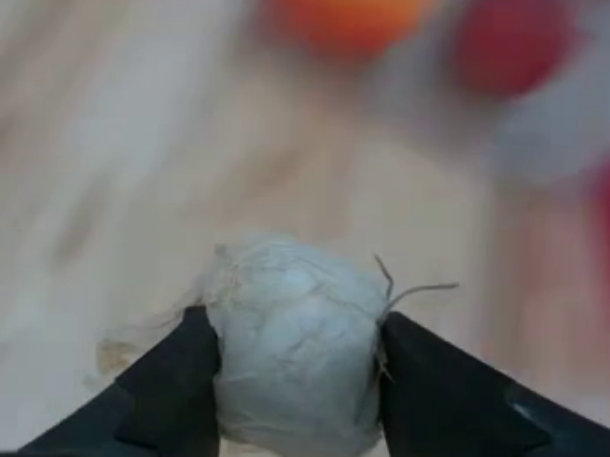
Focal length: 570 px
[request] Which object, the white garlic bulb @ x=295, y=347 or the point at x=479, y=328, has more distance to the camera?
[reply] The point at x=479, y=328.
[request] Tell me: the point at x=286, y=375 or the point at x=491, y=414, which is nearer the camera?
[reply] The point at x=491, y=414.
[request] Less than 0.09 metres from the camera: is that where the point at x=49, y=373 is? (Y/N)
[reply] N.
[request] I'm wondering how far the white garlic bulb @ x=295, y=347 is from the point at x=491, y=414. Measure in meters.
[reply] ~0.036 metres.
[request] What is the depth value of the point at x=205, y=417? Measure in meters.
[reply] ~0.080 metres.
[request] The point at x=286, y=443 or the point at x=549, y=4, which one's closer?
[reply] The point at x=286, y=443.
